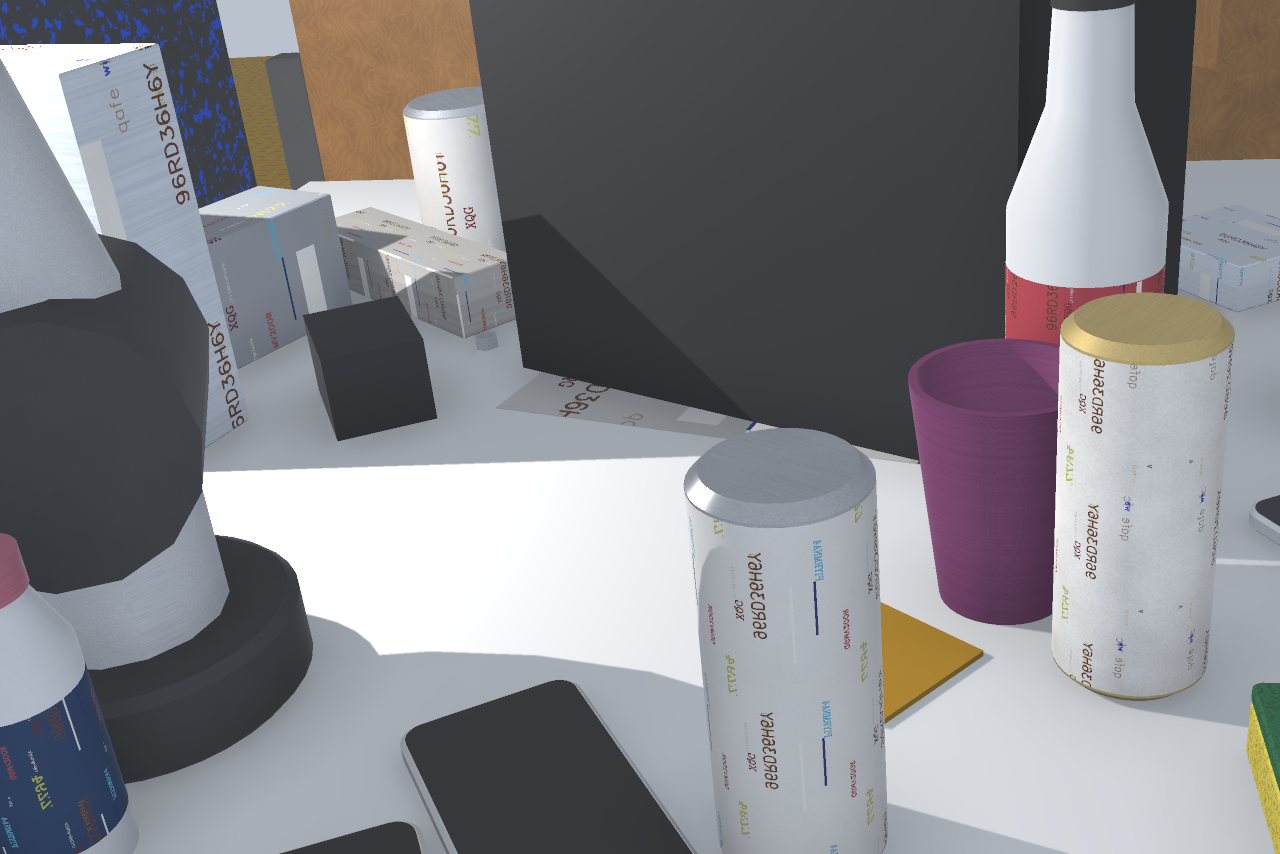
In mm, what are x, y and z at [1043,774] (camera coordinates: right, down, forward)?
(132, 114, 471)

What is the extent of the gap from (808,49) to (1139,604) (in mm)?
280

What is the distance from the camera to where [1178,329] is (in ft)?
1.48

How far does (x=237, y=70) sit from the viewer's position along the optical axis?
5455 mm

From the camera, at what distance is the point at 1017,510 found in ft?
1.71

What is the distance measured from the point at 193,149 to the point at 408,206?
193 millimetres

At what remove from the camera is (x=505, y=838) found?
0.46 m

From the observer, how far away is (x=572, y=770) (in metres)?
0.48

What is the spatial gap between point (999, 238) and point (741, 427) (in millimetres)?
177

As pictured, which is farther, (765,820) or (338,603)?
(338,603)

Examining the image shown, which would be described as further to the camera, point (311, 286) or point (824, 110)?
point (311, 286)

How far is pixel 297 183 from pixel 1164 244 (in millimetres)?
2734

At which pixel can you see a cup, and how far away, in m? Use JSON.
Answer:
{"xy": [990, 474], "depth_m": 0.514}

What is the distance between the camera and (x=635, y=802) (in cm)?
46.6

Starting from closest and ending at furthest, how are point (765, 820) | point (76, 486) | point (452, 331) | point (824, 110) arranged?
point (765, 820)
point (76, 486)
point (824, 110)
point (452, 331)

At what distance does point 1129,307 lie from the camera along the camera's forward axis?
0.47 metres

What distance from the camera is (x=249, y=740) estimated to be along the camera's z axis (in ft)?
1.74

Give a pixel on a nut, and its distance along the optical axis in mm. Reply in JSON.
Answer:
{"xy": [486, 340], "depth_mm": 850}

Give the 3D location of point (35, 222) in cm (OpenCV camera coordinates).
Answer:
(-19.5, -6.6, 46.5)
